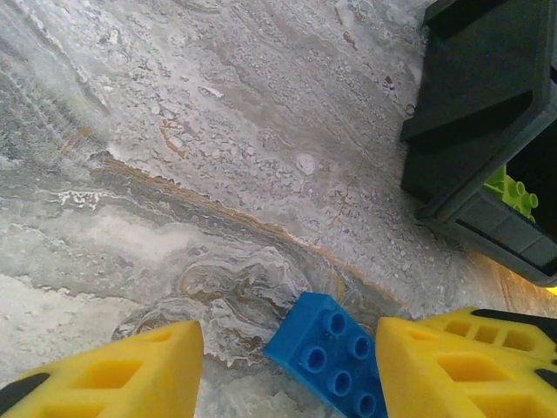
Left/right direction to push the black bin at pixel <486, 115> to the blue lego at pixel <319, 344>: left.
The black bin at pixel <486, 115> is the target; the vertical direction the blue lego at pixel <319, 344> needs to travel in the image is up.
